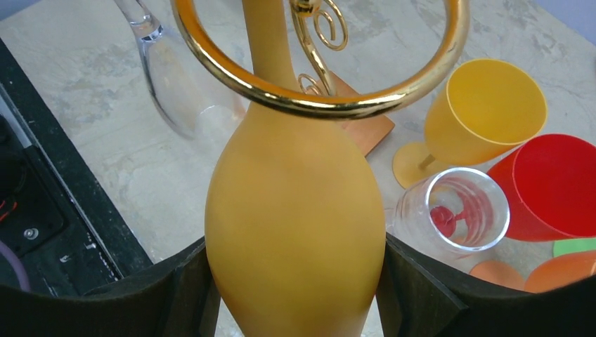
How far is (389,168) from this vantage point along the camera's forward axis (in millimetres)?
405

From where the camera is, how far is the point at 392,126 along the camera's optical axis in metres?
0.404

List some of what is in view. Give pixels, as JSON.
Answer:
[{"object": "yellow glass", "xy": [486, 112]}, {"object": "orange wine glass", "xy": [295, 211]}]

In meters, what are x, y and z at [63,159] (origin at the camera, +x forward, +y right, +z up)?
(0.402, -0.320, 0.017)

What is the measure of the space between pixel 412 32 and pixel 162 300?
516 mm

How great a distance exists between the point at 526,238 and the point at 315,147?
10.09 inches

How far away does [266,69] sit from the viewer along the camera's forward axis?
2.93 inches

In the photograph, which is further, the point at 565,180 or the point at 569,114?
the point at 569,114

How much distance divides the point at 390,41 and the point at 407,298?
1.512 feet

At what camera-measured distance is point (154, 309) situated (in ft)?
0.225

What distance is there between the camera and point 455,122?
246mm

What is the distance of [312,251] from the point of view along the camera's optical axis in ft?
0.283

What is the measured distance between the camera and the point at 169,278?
0.081m

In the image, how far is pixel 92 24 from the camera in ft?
1.533

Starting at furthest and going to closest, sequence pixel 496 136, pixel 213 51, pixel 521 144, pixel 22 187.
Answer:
pixel 22 187, pixel 496 136, pixel 521 144, pixel 213 51

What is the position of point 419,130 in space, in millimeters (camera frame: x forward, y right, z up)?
(423, 160, 58)

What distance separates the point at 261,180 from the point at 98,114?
44.2 centimetres

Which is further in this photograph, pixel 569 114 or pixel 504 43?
pixel 504 43
